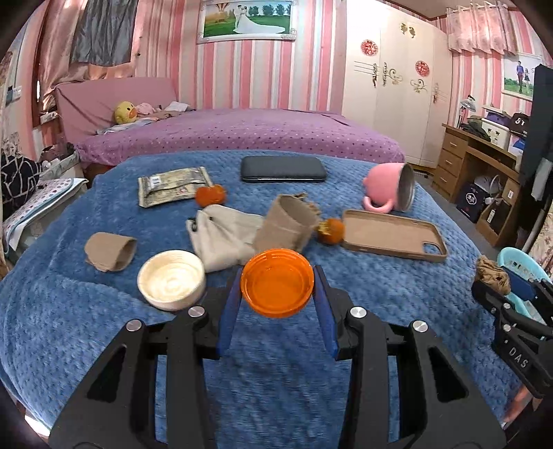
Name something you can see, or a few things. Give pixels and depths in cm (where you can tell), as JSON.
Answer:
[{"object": "blue blanket", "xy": [104, 328]}, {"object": "flattened tube", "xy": [111, 250], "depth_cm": 16.5}, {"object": "round orange plastic lid", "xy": [277, 287], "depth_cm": 11.0}, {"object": "beige cloth", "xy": [225, 238], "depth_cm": 20.1}, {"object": "white lid", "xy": [172, 280], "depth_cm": 16.5}, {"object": "snack wrapper", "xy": [173, 187], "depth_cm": 31.1}]

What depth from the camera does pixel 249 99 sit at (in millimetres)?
2551

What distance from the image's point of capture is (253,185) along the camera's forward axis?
35.2 cm

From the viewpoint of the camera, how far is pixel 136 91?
5.243 feet

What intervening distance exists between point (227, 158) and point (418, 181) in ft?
7.725

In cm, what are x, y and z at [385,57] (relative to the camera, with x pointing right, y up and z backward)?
(123.2, 183.4, -165.6)

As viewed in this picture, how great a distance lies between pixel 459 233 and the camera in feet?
0.825

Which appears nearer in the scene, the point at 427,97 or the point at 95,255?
the point at 95,255

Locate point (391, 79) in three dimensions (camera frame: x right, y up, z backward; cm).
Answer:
(132.4, 161.3, -179.1)

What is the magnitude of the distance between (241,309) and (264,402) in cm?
7.8

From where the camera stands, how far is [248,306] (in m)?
0.161

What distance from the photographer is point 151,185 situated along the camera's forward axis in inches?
12.34

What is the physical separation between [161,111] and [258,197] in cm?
240.8

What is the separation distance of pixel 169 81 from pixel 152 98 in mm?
636

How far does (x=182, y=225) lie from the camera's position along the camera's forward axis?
0.820 feet

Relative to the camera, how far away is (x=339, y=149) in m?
0.957

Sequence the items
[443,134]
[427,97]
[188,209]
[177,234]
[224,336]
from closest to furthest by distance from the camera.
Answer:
[224,336], [177,234], [188,209], [427,97], [443,134]
